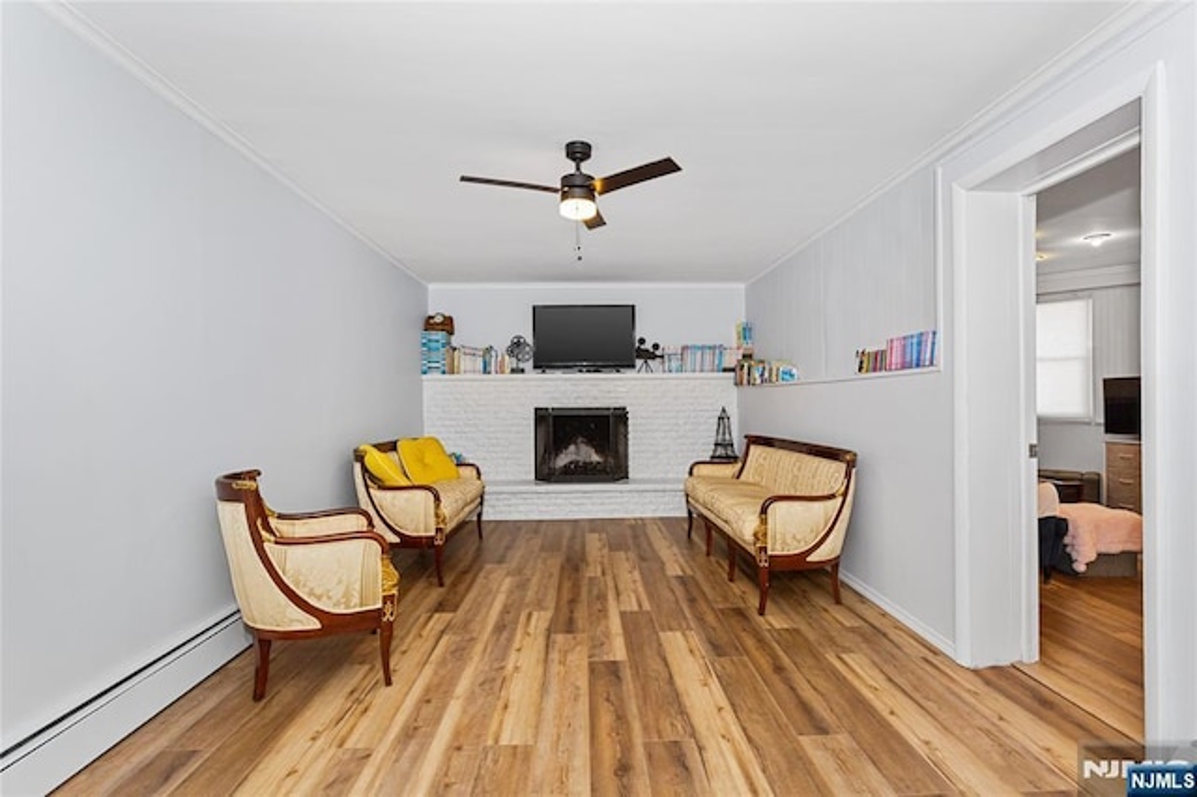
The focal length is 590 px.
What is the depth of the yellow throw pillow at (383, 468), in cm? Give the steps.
Endpoints: (356, 449), (410, 484)
Physical span ≈ 44.7 cm
Span in pixels = √((410 - 356)² + (484 - 449)²) = 64 px
Depth = focal length · physical span / span in pixels = 590 · 44.7 / 64 = 412.1 cm
